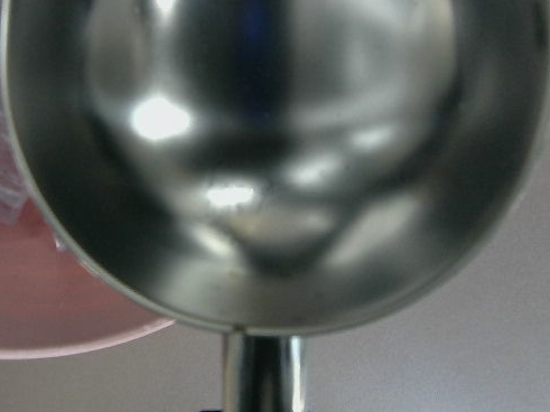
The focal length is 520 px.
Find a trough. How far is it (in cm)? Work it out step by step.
Location: (276, 104)
Opposite edges: (18, 158), (534, 158)
Apparent span = 534 - 18 = 516 px
Real span ≈ 12.0 cm
Distance from the camera = focal length · real span / apparent span = 520 · 12.0 / 516 = 12.1 cm
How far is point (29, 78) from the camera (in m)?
0.123
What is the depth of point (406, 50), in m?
0.122
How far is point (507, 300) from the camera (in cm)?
29.5
